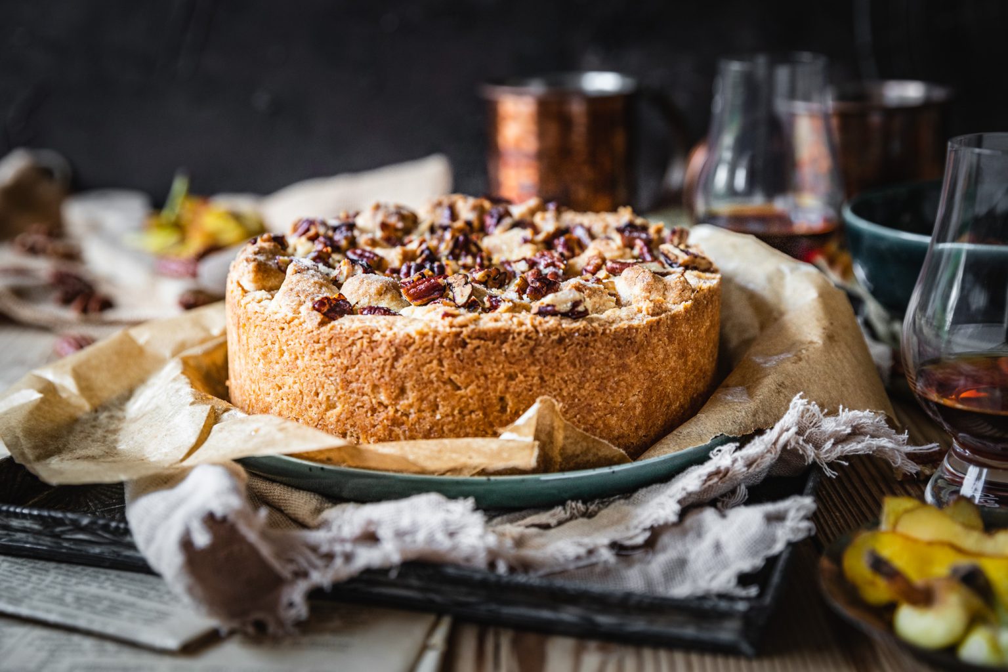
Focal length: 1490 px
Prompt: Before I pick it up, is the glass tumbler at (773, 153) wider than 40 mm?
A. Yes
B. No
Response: A

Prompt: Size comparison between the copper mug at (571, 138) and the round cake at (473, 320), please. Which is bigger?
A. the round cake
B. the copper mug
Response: A

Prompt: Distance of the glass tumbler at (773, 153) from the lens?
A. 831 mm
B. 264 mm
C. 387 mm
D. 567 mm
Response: A

